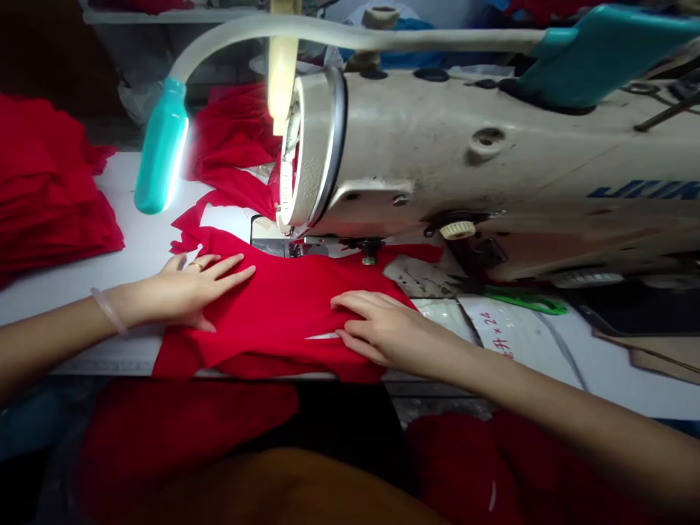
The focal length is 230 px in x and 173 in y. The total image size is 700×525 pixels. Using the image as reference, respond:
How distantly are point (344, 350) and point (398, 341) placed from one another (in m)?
0.074

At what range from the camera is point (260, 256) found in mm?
312

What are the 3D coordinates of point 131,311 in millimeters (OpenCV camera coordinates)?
(-161, 51, 128)

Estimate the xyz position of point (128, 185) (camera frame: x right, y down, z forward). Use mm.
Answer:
(-375, -186, 293)

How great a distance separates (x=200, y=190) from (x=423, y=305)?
16.41 inches

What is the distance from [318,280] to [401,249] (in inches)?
6.03

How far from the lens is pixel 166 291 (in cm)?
15.8

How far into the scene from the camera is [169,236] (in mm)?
279

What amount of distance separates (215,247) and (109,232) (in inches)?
5.87

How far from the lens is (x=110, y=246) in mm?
221

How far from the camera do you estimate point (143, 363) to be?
19.9cm

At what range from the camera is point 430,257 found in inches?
16.03

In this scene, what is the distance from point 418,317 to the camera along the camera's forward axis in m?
0.264

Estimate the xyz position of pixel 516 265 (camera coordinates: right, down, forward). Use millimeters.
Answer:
(176, 5, 356)

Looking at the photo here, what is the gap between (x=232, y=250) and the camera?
301 millimetres

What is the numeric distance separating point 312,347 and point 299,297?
78 mm

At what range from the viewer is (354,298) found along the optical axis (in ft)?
0.879
